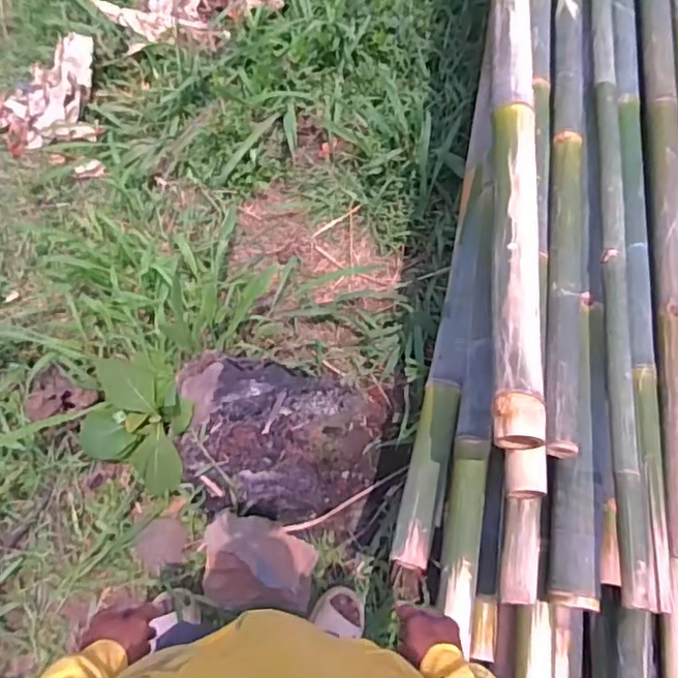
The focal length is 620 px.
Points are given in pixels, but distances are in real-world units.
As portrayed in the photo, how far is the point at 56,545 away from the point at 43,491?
0.13m

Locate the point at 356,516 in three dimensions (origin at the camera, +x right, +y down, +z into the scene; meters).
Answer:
(0.037, 0.387, 1.343)

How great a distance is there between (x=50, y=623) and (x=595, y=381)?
1.18m

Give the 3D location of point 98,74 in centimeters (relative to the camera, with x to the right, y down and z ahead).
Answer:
(-70.6, -77.5, 180.7)

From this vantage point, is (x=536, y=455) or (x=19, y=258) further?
(x=19, y=258)

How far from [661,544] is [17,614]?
124.0cm

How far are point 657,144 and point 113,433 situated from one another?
4.227ft

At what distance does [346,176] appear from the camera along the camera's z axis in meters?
1.71

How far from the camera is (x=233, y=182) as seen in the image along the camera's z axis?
1704mm

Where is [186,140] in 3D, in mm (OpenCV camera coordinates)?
(-438, -572, 1769)

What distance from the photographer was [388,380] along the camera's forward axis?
144.8 cm

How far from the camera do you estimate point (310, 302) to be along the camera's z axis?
1.52m

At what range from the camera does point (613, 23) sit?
1.42 m

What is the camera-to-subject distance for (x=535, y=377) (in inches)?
32.13

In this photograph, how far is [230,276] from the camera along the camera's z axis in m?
1.60

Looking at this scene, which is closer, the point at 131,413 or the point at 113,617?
the point at 113,617

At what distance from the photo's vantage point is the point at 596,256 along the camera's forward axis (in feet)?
3.84

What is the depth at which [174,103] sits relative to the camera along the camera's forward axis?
1794mm

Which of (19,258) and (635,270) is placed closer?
(635,270)

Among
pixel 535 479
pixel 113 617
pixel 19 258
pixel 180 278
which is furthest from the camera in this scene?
pixel 19 258

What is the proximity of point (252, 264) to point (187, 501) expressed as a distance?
0.62 meters

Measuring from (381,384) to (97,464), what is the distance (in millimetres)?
673

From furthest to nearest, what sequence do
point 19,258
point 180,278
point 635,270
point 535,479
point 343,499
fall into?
point 19,258
point 180,278
point 343,499
point 635,270
point 535,479
